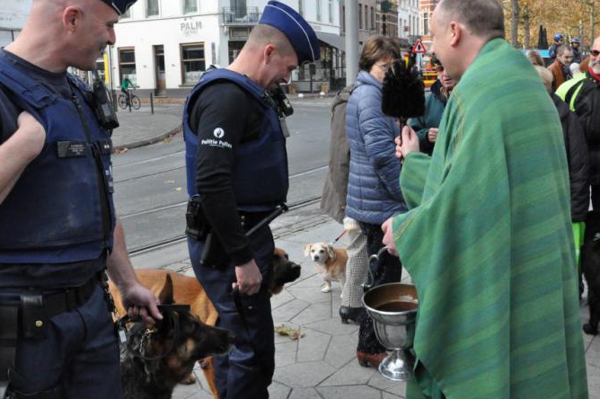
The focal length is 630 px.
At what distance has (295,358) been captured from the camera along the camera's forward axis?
14.7ft

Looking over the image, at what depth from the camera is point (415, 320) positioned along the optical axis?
242 centimetres

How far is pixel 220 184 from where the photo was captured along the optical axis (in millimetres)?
2701

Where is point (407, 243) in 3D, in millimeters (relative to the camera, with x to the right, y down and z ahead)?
(378, 156, 2212)

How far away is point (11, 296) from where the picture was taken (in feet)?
6.51

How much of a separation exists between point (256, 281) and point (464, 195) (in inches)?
46.7

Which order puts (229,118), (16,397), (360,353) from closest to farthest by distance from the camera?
1. (16,397)
2. (229,118)
3. (360,353)

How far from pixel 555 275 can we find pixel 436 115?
11.5 feet

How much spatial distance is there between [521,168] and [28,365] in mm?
1684

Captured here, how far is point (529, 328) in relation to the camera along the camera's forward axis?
2125mm

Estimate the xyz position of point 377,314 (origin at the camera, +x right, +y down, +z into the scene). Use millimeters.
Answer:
(300, 445, 2437)

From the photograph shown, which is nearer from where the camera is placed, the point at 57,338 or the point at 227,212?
the point at 57,338

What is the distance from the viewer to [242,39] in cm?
4146

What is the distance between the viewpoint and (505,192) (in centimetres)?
202

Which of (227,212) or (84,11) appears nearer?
(84,11)

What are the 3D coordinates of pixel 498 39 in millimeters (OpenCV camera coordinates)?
(721, -582, 2250)

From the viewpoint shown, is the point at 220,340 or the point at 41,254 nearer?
the point at 41,254

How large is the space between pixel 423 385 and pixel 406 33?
75375mm

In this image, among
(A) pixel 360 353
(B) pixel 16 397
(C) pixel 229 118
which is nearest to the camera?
(B) pixel 16 397

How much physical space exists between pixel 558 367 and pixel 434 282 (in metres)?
0.54

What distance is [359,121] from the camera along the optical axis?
4198 millimetres

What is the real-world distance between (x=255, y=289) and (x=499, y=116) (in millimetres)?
1393

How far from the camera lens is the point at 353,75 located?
9844mm
